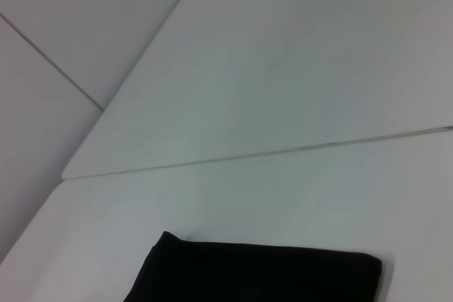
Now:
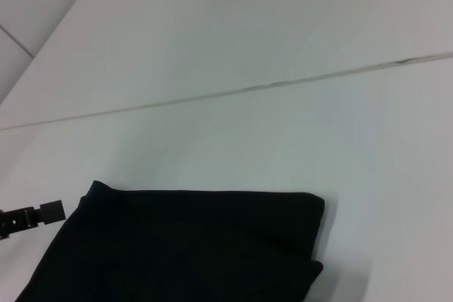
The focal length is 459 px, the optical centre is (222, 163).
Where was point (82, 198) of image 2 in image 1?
[153, 248]
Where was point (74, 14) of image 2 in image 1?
[138, 70]
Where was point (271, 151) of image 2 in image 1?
[328, 210]
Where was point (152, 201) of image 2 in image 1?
[218, 253]
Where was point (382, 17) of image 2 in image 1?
[431, 82]
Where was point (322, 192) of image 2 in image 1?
[378, 252]
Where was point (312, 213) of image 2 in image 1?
[369, 274]
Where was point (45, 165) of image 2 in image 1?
[117, 214]
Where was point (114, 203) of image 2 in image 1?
[182, 254]
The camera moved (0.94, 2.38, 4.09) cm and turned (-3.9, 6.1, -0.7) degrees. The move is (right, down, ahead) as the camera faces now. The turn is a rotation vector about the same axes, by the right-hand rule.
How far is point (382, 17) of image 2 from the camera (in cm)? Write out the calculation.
Same point in image 1: (431, 82)
Lens distortion: small
Corrected for the turn = (431, 82) rotated by (3.9, -6.1, 0.7) degrees = (378, 56)
Disparity in y = 56 - 17 = 39 px
Pixels from centre = 56 - 163 = -107 px
Depth = (focal length * move down - pixels from centre * move ahead) / disparity = (459 * 2.38 - (-107) * 4.09) / 39 = (1092.42 - (-437.63)) / 39 = 1530.05 / 39 = 39.2 cm
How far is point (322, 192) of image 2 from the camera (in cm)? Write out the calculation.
Same point in image 1: (378, 252)
Lens distortion: small
Corrected for the turn = (378, 252) rotated by (3.9, -6.1, 0.7) degrees = (323, 219)
Disparity in y = 219 - 192 = 27 px
Pixels from centre = 219 - 163 = 56 px
Depth = (focal length * move down - pixels from centre * move ahead) / disparity = (459 * 2.38 - 56 * 4.09) / 27 = (1092.42 - 229.04) / 27 = 863.38 / 27 = 32.0 cm
